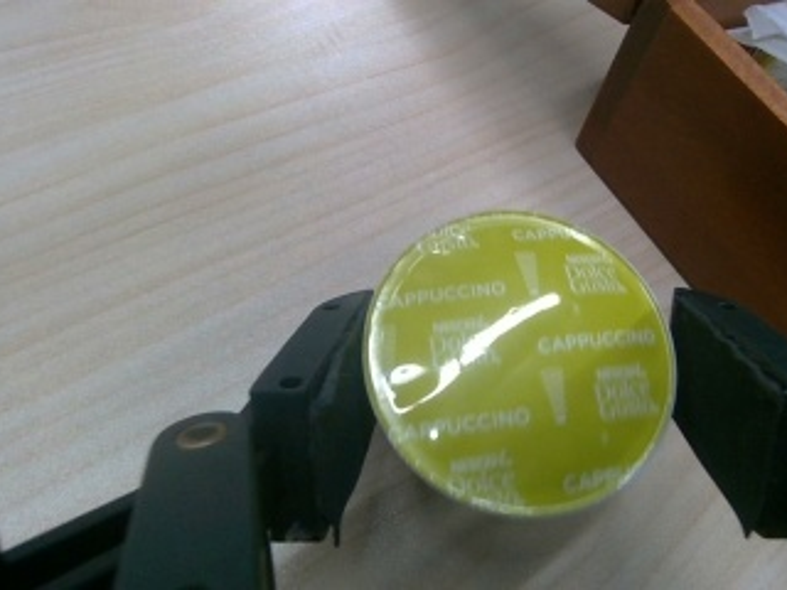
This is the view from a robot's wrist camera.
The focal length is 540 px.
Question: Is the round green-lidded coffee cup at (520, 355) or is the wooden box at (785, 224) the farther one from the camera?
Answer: wooden box

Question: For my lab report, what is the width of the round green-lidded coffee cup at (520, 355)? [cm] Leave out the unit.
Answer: 4.7

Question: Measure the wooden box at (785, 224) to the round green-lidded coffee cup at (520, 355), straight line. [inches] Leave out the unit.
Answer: 2.7

